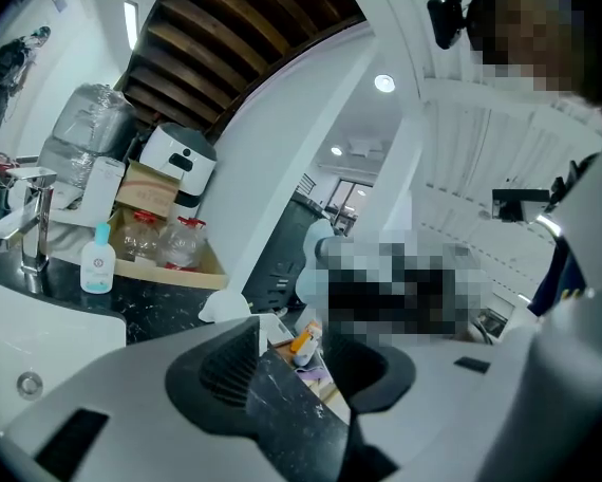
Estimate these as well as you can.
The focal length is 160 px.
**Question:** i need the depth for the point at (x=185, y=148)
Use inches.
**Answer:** 31.7

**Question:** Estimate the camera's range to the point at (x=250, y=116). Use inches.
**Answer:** 49.9

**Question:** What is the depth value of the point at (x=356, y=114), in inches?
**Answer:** 131.5

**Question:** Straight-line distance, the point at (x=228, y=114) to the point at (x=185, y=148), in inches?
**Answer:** 46.2

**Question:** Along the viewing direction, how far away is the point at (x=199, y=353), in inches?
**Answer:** 2.2

